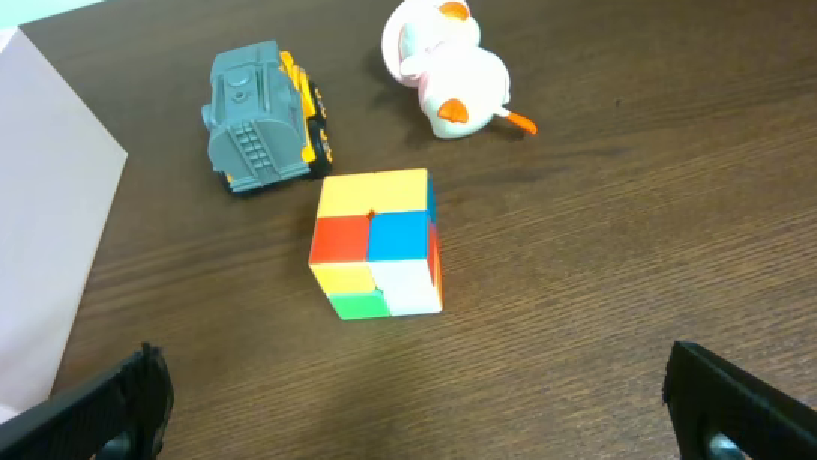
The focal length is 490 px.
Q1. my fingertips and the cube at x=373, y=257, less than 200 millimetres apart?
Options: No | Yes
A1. Yes

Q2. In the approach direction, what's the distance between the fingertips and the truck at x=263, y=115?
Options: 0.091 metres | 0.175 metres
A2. 0.175 metres

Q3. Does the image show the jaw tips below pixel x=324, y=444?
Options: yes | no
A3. no

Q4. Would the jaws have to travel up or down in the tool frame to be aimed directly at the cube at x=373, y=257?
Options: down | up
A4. down

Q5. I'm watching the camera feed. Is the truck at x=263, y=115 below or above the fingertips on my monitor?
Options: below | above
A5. above

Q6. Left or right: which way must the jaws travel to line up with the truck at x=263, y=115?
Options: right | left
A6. left

